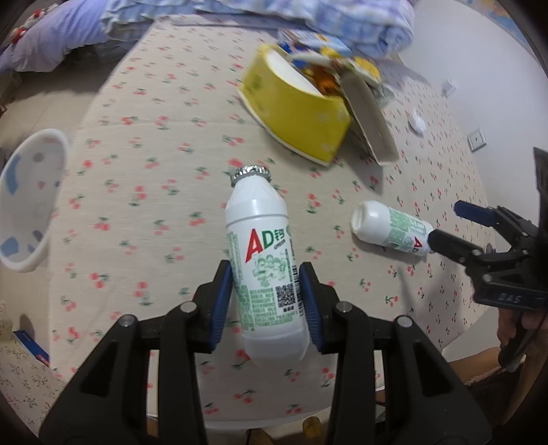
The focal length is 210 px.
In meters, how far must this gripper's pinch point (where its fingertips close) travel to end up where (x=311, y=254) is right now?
0.055

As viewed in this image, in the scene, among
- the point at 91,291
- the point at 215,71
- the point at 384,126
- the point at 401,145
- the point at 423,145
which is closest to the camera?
the point at 91,291

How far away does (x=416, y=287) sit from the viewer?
0.185 metres

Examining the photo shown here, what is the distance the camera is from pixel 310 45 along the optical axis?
231 millimetres

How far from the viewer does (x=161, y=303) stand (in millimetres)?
132

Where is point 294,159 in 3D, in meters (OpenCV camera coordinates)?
(0.027, -0.053, 0.195)

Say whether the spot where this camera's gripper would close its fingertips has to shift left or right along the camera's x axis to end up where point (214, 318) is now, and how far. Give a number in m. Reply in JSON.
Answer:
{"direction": "left", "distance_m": 0.020}

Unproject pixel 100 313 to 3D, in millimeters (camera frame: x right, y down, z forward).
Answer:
(-131, 78, 116)

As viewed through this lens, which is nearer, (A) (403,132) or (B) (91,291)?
(B) (91,291)

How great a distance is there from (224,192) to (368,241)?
133mm

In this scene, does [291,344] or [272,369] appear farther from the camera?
[272,369]

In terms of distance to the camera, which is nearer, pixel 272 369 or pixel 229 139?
pixel 272 369

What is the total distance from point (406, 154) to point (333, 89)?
0.166 meters

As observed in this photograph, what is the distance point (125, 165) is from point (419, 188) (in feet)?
1.132

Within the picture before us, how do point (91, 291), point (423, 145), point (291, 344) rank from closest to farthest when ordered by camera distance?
1. point (291, 344)
2. point (91, 291)
3. point (423, 145)

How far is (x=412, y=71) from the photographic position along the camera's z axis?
359mm

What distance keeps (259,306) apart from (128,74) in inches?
11.95

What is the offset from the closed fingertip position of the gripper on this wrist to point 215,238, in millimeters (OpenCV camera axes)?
(-38, -17, 26)

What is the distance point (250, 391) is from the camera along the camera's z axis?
0.403 feet

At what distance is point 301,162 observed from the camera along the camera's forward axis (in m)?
0.196

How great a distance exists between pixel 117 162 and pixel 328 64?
0.207 metres

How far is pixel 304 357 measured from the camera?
0.141m

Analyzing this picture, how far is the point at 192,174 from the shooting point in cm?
16.8

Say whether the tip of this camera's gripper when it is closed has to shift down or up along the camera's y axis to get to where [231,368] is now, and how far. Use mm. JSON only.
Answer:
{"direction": "down", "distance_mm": 81}

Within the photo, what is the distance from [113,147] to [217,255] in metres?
0.147

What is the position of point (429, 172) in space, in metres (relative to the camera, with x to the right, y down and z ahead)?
(0.254, -0.067, 0.250)

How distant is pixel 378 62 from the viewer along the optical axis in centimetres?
33.5
